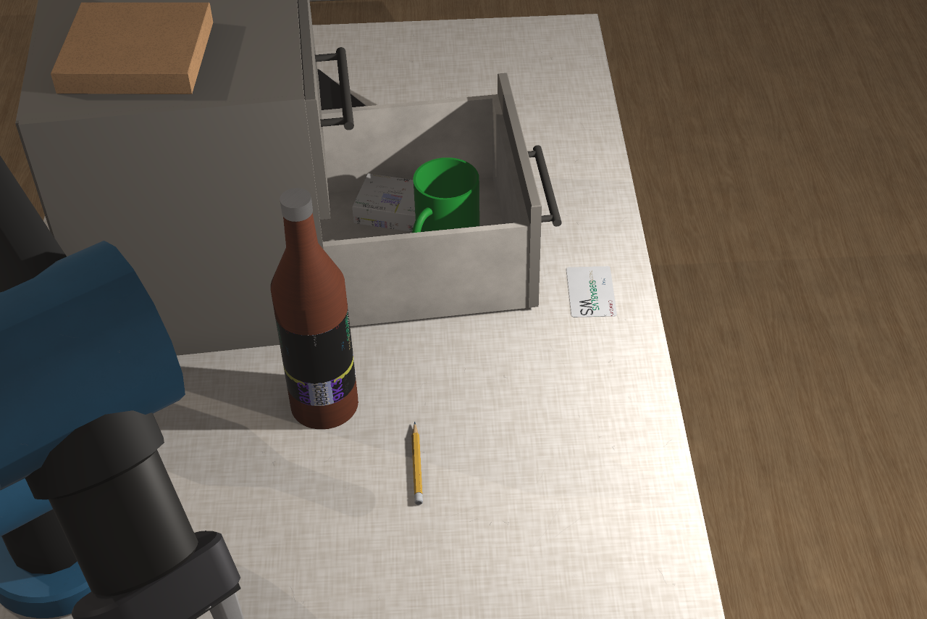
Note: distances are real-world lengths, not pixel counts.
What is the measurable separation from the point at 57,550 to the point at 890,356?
159.1 cm

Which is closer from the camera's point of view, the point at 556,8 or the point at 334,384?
the point at 334,384

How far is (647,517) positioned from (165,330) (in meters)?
0.723

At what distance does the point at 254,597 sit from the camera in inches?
51.23

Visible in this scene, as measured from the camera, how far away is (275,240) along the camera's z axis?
4.686 ft

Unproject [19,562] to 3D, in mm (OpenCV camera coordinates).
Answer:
(-431, 246, 1280)

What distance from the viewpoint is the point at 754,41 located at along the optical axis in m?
3.055

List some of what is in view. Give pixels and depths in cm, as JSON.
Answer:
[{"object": "card", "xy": [591, 291], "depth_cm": 159.5}]

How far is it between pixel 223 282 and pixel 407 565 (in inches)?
15.00

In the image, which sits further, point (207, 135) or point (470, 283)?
point (470, 283)

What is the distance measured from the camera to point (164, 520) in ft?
2.600

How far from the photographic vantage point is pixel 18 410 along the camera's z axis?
0.734m

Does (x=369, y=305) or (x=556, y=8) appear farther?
(x=556, y=8)

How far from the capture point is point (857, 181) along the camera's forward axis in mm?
2695

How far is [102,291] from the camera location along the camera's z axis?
0.762 m

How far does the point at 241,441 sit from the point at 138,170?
31.5cm

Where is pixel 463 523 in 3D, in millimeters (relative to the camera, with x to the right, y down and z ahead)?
(0, 221, 1359)

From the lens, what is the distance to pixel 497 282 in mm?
1533
